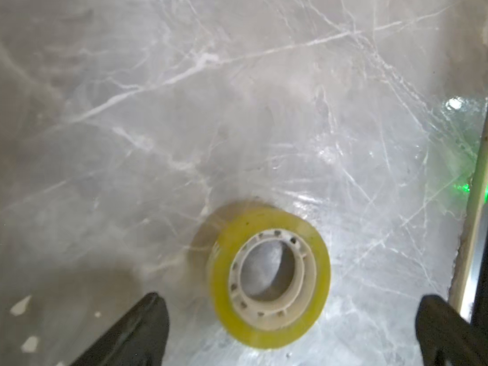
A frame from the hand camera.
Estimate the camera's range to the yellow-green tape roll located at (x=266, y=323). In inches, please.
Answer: Roughly 4.5 inches
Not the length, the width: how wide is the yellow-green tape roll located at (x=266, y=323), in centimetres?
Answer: Roughly 5.0 centimetres
